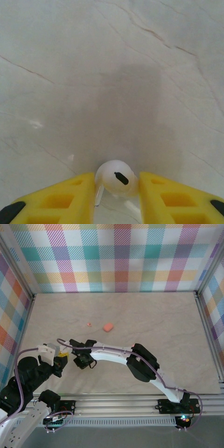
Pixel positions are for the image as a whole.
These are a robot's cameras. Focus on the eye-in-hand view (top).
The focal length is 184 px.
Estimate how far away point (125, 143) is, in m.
0.10
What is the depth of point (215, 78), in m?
0.09
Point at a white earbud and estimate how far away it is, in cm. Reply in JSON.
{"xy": [115, 176], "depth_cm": 8.7}
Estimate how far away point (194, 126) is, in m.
0.09
